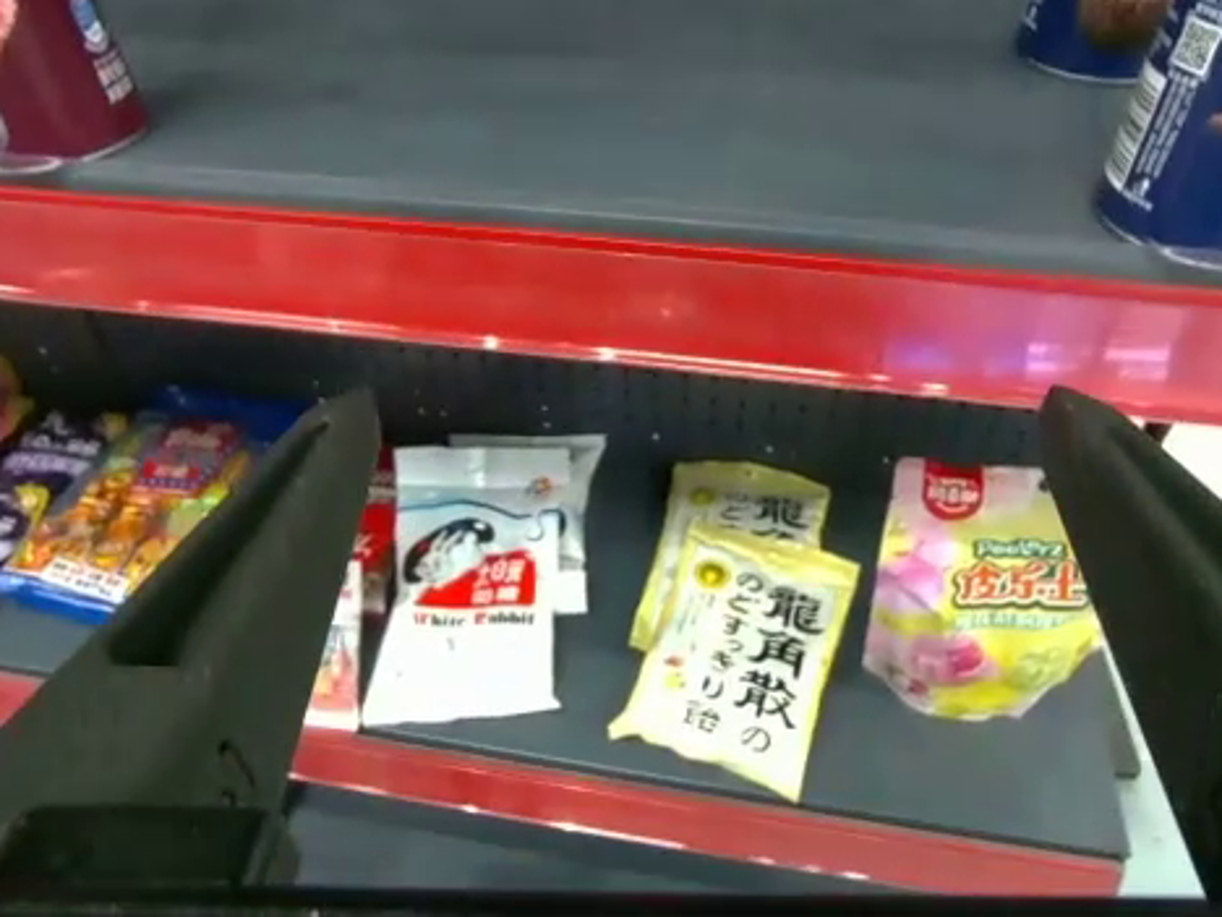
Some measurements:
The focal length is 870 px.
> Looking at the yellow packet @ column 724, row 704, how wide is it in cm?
11.8 centimetres
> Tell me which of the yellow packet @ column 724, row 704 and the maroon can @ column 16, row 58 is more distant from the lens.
the yellow packet
